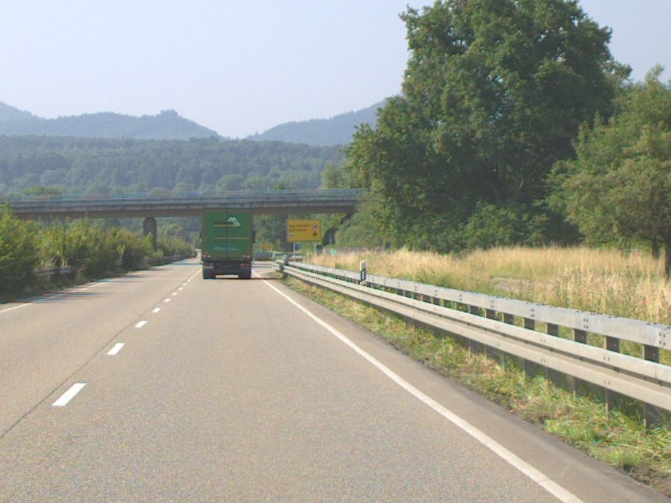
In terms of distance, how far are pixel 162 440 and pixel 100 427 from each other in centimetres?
153

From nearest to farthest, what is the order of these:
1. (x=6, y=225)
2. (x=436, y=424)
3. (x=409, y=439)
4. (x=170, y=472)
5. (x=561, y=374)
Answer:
(x=170, y=472) < (x=409, y=439) < (x=436, y=424) < (x=561, y=374) < (x=6, y=225)

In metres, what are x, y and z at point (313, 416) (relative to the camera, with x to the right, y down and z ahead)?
(-0.19, 1.47, 22.36)

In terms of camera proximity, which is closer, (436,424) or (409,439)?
(409,439)

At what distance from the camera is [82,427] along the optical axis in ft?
68.0

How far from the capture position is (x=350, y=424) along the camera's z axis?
69.9 ft

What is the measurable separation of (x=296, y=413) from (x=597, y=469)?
19.8ft

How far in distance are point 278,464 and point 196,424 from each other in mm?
3761

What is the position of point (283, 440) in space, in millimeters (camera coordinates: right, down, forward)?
(-408, 1467, 19539)

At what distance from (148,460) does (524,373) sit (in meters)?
12.7

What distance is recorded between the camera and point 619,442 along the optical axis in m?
20.1

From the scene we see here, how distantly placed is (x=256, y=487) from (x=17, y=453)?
2981 mm

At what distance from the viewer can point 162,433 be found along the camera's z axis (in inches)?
795

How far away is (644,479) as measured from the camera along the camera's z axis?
1663 centimetres

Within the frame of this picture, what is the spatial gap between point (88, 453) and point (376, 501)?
12.3 ft

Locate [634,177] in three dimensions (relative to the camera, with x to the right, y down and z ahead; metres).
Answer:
(9.25, -2.26, 77.63)

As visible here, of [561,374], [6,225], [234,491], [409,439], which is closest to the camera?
[234,491]

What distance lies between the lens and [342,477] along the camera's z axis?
16483 millimetres

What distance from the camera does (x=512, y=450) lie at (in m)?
18.8

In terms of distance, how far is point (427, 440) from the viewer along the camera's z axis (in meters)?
19.9

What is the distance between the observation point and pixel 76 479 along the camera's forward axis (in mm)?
16212

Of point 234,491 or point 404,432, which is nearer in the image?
point 234,491
